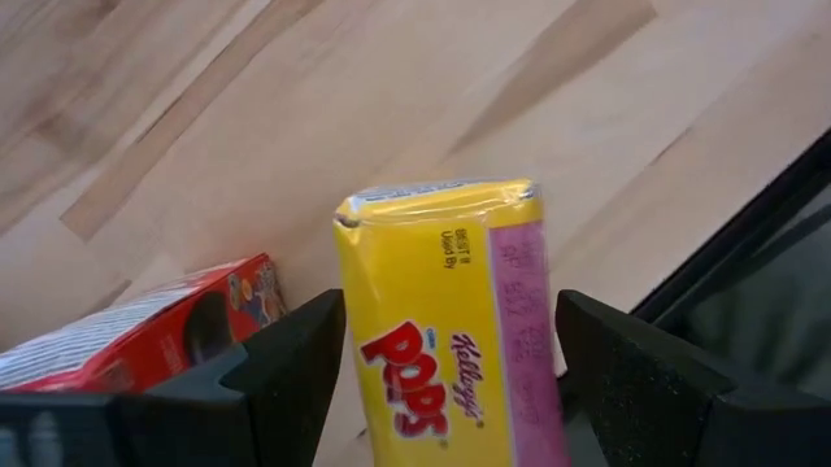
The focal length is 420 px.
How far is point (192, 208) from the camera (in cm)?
19.8
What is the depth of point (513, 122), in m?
0.206
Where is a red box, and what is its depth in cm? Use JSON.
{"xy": [139, 341], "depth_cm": 10.0}
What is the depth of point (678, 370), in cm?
6.5
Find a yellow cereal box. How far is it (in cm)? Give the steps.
Position in the image: (443, 245)
Edge pixels: (354, 338), (547, 318)
Size in the image = √((547 - 354)² + (338 - 318)²) = 194 px
Actual size ≈ 4.1 cm
Distance from the camera = focal length × actual size / size in the image = 420 × 4.1 / 194 = 8.9 cm
